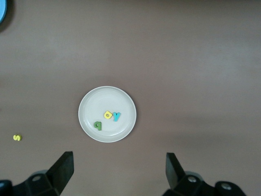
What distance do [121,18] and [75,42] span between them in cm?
17.1

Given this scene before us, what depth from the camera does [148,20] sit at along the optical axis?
0.520m

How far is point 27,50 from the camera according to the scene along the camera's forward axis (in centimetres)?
53.6

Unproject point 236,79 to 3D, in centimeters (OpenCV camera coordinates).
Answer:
(36.5, -6.5, 54.5)

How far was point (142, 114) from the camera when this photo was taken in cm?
56.4

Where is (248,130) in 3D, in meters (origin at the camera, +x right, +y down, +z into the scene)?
(0.426, 0.117, 0.569)

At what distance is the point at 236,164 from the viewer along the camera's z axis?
58.6cm

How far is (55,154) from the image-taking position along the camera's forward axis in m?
0.588

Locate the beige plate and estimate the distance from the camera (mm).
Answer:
[108, 98], 552 mm

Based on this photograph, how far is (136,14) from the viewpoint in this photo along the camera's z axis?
0.518m

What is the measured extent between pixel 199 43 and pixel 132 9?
25.3cm

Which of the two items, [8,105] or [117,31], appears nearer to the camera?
[117,31]

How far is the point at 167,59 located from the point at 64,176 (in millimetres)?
489

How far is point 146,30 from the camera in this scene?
1.721ft

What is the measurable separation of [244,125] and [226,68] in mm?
221

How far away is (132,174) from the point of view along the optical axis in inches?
23.45
